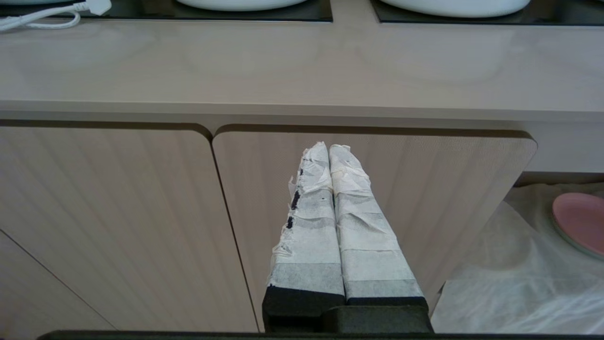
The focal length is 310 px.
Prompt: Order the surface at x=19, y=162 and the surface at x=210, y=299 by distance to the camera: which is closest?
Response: The surface at x=19, y=162.

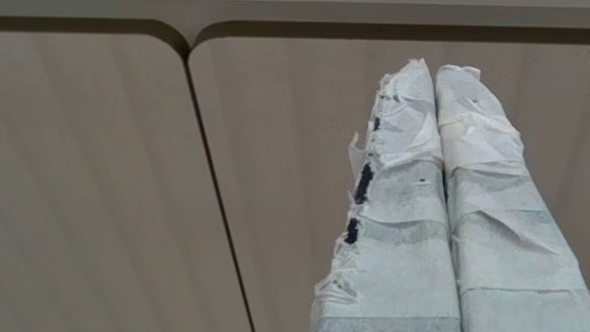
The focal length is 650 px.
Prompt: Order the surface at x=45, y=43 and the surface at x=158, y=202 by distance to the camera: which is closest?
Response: The surface at x=45, y=43.

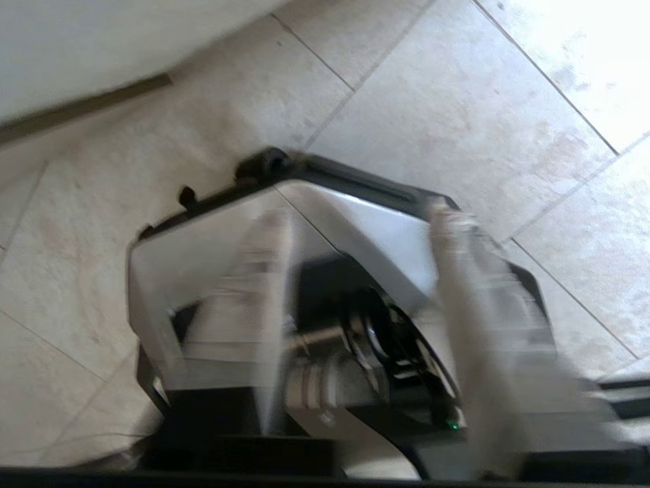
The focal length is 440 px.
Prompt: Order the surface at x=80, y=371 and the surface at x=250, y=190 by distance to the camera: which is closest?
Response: The surface at x=250, y=190.

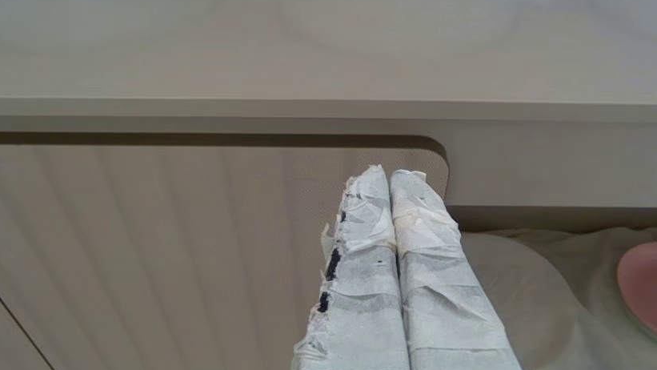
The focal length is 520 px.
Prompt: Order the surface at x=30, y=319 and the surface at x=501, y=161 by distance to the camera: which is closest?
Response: The surface at x=501, y=161.

